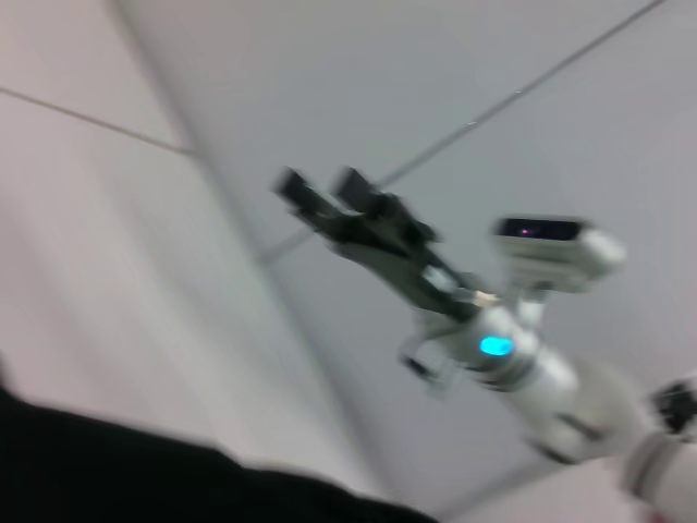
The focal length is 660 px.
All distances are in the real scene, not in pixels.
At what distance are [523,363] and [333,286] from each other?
0.355 m

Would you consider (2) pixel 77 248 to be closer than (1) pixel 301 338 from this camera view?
Yes

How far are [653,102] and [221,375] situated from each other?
568 mm

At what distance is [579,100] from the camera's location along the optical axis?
2.536 feet

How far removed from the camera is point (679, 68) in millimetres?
749

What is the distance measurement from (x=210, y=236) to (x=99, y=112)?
16.6cm

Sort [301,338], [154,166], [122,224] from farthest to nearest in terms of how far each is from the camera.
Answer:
[301,338], [154,166], [122,224]

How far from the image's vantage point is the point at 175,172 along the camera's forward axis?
0.728 m

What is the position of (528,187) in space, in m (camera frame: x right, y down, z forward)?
(0.222, -0.092, 0.791)

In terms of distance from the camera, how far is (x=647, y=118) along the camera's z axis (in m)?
0.760

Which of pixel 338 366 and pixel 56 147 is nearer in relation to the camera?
pixel 56 147

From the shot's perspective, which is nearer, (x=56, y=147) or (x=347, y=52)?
(x=56, y=147)

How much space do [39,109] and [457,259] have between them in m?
0.486

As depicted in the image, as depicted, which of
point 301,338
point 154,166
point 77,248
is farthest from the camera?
point 301,338

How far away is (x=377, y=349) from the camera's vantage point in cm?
83.5

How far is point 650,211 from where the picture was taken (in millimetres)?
768

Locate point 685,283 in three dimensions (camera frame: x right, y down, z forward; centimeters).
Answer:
(39.5, 2.1, 76.8)

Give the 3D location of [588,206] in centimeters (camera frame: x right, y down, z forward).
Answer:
(28.9, -6.9, 78.0)

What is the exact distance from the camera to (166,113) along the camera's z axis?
808 millimetres

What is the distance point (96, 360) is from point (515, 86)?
1.903ft

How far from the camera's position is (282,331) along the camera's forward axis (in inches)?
29.81

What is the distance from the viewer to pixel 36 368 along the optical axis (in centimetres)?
36.5

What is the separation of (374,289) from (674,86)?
41.3 centimetres
